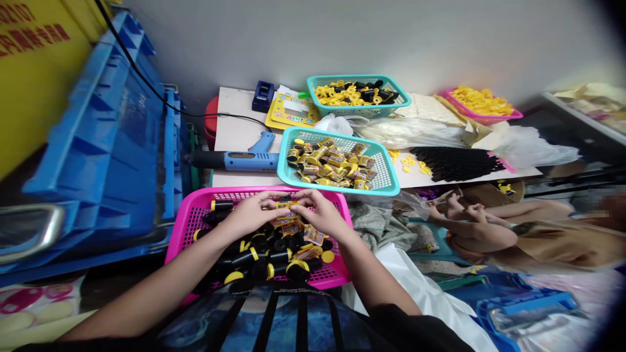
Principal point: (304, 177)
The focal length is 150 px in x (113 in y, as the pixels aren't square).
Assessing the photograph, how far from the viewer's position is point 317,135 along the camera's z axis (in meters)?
0.50

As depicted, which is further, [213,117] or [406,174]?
[406,174]

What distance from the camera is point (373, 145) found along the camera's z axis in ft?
1.75

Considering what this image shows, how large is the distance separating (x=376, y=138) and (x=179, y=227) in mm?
695

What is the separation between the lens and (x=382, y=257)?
0.56 metres

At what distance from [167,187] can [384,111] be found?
0.76 metres

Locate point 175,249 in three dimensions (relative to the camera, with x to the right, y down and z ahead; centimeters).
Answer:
(-22.9, 17.0, 27.3)

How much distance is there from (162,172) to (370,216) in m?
0.73

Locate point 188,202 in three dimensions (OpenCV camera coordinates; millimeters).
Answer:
(-233, 66, 308)

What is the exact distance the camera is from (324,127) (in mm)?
520

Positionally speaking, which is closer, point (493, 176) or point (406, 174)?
point (406, 174)

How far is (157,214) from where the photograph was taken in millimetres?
344

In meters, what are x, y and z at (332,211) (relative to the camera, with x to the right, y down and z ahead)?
(0.049, 0.076, 0.266)

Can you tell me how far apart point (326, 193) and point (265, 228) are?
0.19 m

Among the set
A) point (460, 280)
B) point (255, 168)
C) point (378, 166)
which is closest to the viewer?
point (255, 168)

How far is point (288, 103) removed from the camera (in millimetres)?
586

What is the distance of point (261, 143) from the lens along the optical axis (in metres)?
0.47

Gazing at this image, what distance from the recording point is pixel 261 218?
25.5 centimetres

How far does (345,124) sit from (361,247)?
19.40 inches

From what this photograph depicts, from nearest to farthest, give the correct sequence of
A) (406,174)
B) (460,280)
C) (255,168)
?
(255,168), (406,174), (460,280)

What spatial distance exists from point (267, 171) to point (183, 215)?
0.22 metres

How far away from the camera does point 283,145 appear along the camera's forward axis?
419mm
